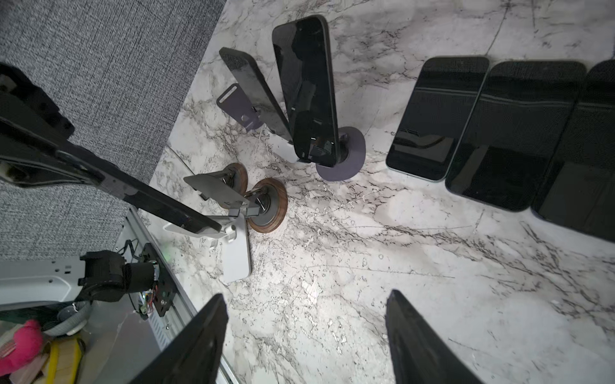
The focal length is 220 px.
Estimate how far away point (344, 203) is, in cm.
31.1
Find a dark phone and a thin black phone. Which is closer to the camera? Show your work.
Dark phone: at (530, 91), depth ≈ 21.8 cm
Thin black phone: at (242, 66), depth ≈ 25.3 cm
Compare the depths: 21.8 < 25.3
Closer: dark phone
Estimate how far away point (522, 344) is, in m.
0.190
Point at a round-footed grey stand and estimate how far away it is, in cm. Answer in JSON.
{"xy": [344, 170], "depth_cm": 32.2}
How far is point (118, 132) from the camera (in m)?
0.651
